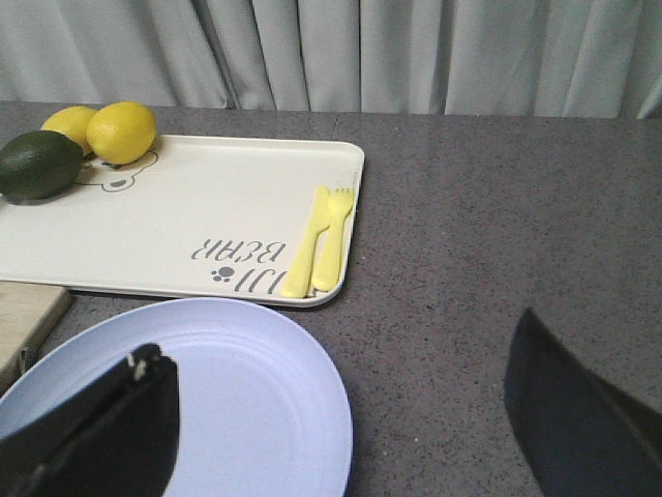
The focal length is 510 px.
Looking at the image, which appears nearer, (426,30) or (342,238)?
(342,238)

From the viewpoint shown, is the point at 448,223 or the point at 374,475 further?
the point at 448,223

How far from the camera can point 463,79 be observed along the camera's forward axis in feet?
2.116

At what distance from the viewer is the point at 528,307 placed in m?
0.407

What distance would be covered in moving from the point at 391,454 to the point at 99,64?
65.3 cm

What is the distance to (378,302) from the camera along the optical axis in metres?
0.416

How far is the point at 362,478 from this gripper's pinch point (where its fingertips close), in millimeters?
222

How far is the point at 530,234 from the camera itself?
1.568 feet

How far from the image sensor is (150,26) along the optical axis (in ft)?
2.220

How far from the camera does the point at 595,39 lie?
59.5cm

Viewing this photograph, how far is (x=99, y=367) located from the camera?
14.25 inches

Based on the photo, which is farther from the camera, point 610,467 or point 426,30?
point 426,30

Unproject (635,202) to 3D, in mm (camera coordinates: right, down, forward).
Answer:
(306, -34, 511)

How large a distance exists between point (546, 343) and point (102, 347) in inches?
13.24

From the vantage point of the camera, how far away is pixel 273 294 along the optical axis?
424 millimetres

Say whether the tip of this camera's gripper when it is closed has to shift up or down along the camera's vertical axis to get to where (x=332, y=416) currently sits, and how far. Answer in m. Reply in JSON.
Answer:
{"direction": "down", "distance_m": 0.079}

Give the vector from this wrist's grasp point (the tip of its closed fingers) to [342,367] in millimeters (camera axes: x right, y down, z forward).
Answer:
(8, 63, 253)

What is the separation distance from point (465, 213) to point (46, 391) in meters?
0.385

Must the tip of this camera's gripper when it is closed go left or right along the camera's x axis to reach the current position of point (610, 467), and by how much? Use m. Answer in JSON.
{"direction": "right", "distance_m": 0.039}

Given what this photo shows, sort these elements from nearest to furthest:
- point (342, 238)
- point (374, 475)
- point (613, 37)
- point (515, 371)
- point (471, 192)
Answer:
point (515, 371) → point (374, 475) → point (342, 238) → point (471, 192) → point (613, 37)

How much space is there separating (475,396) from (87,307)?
1.027 feet

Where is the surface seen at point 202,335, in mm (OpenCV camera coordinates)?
(-93, 74, 381)

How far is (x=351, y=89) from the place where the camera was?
2.222 ft

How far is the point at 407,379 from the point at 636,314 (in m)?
0.191

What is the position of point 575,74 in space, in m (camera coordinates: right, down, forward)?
(0.301, -0.197, 0.624)

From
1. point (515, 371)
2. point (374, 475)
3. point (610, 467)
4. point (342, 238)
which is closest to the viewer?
point (610, 467)

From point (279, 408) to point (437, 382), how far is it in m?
0.110
